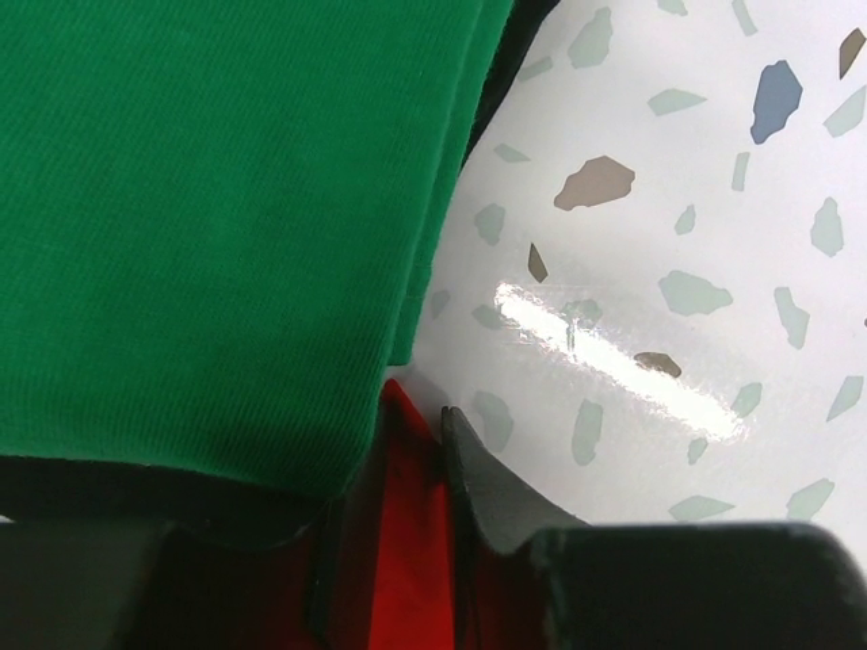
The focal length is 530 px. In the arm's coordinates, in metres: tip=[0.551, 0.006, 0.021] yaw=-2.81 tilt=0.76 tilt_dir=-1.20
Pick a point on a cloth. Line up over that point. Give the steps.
Cloth: at (226, 172)
Going straight down, the gripper lands at: (414, 412)
Error right in the image ~ -0.017 m
Error up in the image ~ 0.050 m
Image right, in the arm's axes = (cos(yaw), sin(yaw)) = (cos(-2.81), sin(-2.81)) = (-0.946, -0.326)
Image up, in the arm's axes = (-sin(yaw), cos(yaw)) = (0.326, -0.946)
Move = error right * image right + error up * image up = -0.017 * (-0.946, -0.326) + 0.050 * (0.326, -0.946) = (0.032, -0.042) m
New position = tip + move = (0.551, 0.006) + (0.032, -0.042) = (0.583, -0.036) m
Length of the move = sqrt(0.032**2 + (-0.042)**2) = 0.053 m
Lined up already (within 0.02 m)? 0.053 >= 0.02, so no
